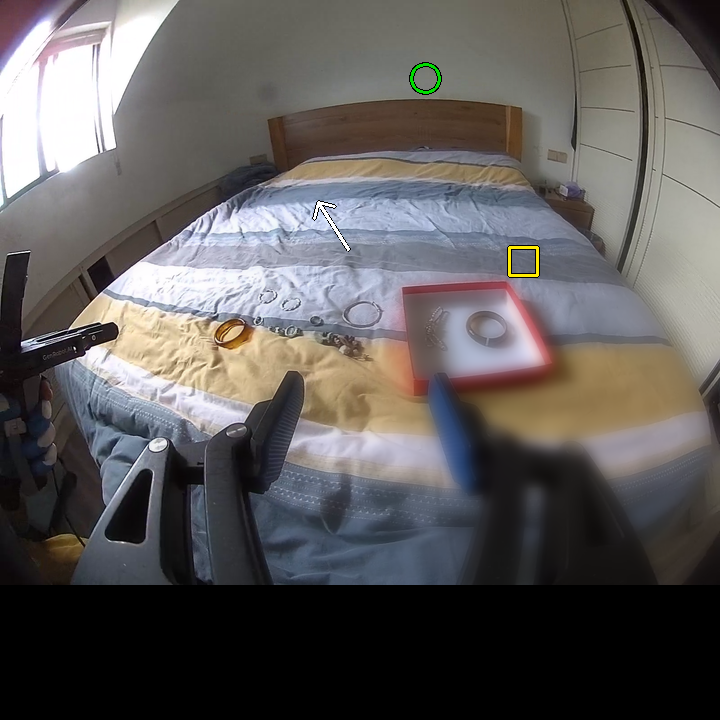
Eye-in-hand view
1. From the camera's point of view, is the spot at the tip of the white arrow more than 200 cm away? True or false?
False
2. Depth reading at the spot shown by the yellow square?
Its depth is about 59 cm.
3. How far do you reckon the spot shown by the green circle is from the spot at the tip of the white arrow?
Somewhere around 129 cm.
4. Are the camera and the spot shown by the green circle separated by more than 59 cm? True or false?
True
